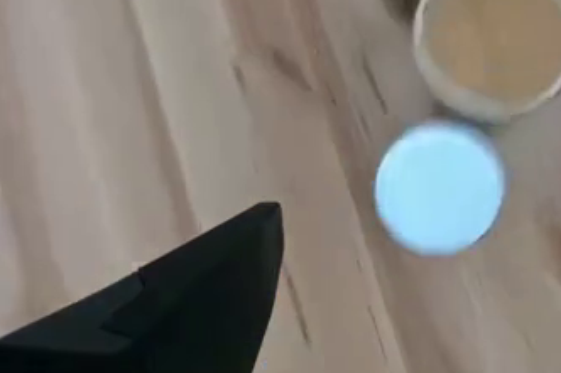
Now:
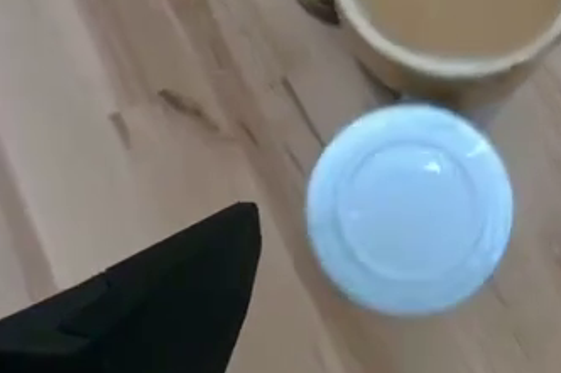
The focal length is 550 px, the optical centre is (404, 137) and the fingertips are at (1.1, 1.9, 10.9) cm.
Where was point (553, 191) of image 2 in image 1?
[551, 178]
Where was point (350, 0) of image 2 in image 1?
[424, 50]
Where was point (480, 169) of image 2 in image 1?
[485, 178]
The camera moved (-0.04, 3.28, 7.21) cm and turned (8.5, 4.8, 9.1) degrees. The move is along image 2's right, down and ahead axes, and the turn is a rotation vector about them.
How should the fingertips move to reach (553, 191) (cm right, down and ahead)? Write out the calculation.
Match in image 1: (551, 178)
Lens distortion: small
Without the rotation = (551, 178) rotated by (-8.5, -4.8, -9.1) degrees = (516, 239)
Disparity in y = 239 − 191 = 48 px
Pixels from centre = 239 − 137 = 102 px
Depth = (focal length × move down − pixels from centre × move ahead) ÷ disparity = (550 × 3.28 − 102 × 7.21) ÷ 48 = (1804 − 735.42) ÷ 48 = 1068.58 ÷ 48 = 22.3 cm
Right of the camera = (x − centre x) × depth ÷ focal length = (553 − 404) × 22.3 ÷ 550 = 6.0 cm
Down from the camera = (y − centre y) × depth ÷ focal length = (191 − 137) × 22.3 ÷ 550 = 2.2 cm
Offset = (right, down, depth) − fingertips = (6.0, 2.2, 22.3) − (1.1, 1.9, 10.9) = (4.9, 0.3, 11.4) cm
Between the fingers? no
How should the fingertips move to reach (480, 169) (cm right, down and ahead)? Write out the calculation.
Match in image 1: (485, 178)
Lens distortion: small
Without the rotation = (485, 178) rotated by (-8.5, -4.8, -9.1) degrees = (452, 251)
Disparity in y = 251 − 169 = 82 px
Pixels from centre = 251 − 137 = 114 px
Depth = (focal length × move down − pixels from centre × move ahead) ÷ disparity = (550 × 3.28 − 114 × 7.21) ÷ 82 = (1804 − 821.94) ÷ 82 = 982.06 ÷ 82 = 12.0 cm
Right of the camera = (x − centre x) × depth ÷ focal length = (480 − 404) × 12.0 ÷ 550 = 1.7 cm
Down from the camera = (y − centre y) × depth ÷ focal length = (169 − 137) × 12.0 ÷ 550 = 0.7 cm
Offset = (right, down, depth) − fingertips = (1.7, 0.7, 12.0) − (1.1, 1.9, 10.9) = (0.6, -1.2, 1.1) cm
Between the fingers? maybe
